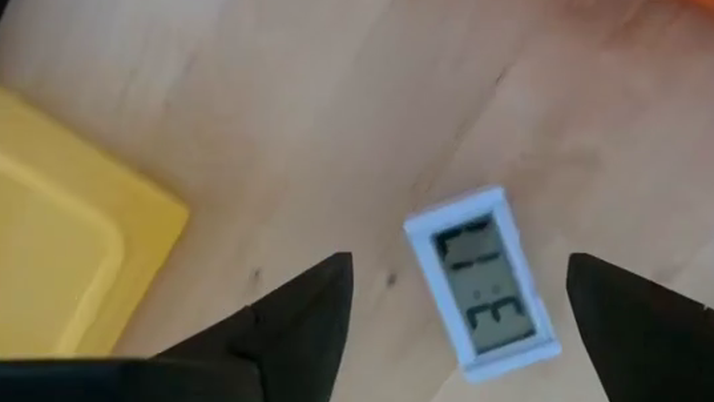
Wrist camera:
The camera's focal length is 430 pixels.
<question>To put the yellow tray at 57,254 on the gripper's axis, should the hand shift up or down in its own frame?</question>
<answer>down</answer>
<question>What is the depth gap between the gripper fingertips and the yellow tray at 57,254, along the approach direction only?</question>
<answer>about 4.8 centimetres</answer>
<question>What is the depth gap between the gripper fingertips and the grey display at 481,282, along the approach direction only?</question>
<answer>about 3.3 centimetres</answer>
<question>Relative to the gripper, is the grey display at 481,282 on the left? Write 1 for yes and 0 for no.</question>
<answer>0</answer>
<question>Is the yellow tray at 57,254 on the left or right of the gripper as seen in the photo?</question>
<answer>left</answer>
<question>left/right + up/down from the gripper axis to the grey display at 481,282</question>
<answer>1.1 centimetres right, then 2.5 centimetres down</answer>
